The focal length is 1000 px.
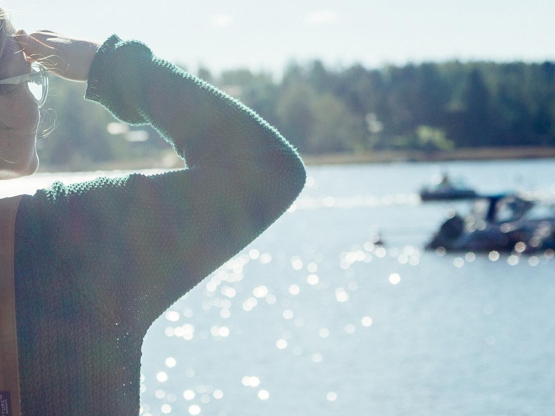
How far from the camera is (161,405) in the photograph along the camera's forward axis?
67.7 feet

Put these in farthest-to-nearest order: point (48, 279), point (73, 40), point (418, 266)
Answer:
1. point (418, 266)
2. point (73, 40)
3. point (48, 279)

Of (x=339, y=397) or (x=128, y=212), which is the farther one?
(x=339, y=397)

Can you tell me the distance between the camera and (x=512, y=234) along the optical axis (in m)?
43.6

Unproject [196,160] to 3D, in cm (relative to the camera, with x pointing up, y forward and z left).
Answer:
(7, 154, 12)

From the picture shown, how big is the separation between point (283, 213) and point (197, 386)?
2137 cm

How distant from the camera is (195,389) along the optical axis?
22250 millimetres

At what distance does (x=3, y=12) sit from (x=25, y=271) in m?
0.40

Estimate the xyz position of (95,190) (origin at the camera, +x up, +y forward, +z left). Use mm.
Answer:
(26, 1416, 260)

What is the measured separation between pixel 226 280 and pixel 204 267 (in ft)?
153

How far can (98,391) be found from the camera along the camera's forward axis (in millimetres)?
1401

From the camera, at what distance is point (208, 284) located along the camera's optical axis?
47018 millimetres

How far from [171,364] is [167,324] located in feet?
28.4

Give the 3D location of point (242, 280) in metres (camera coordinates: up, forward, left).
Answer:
(-3.32, 45.37, 1.62)

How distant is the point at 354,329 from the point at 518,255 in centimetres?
1588

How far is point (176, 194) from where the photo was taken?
1.44m

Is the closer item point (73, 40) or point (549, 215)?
point (73, 40)

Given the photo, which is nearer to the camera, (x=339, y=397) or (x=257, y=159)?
(x=257, y=159)

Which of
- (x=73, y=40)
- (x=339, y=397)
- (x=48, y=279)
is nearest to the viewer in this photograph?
(x=48, y=279)

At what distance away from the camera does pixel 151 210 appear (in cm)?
141

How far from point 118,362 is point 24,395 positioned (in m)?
0.15

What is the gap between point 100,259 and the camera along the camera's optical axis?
1388mm

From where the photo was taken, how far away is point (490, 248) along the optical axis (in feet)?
144
